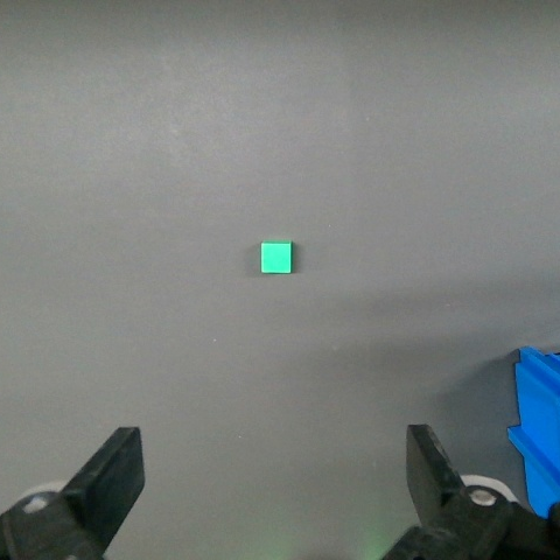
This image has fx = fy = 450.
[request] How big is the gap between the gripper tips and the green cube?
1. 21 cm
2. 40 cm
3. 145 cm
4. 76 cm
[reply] 2. 40 cm
